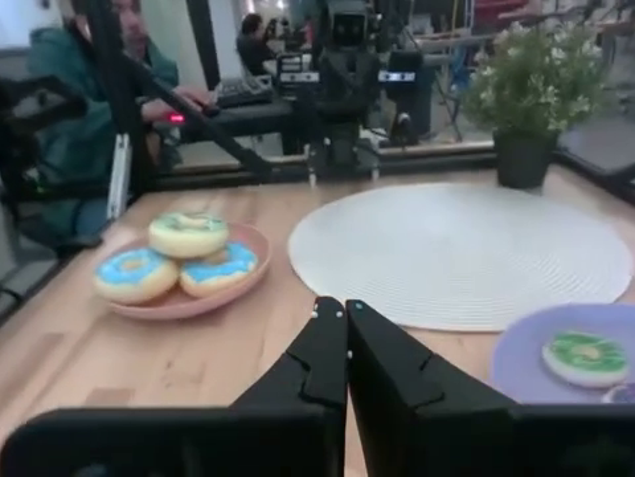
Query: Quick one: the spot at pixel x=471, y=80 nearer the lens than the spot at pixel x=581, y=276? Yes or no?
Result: no
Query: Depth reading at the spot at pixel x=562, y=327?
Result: 35.1 centimeters
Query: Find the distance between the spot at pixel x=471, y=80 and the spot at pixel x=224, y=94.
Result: 77.4 centimeters
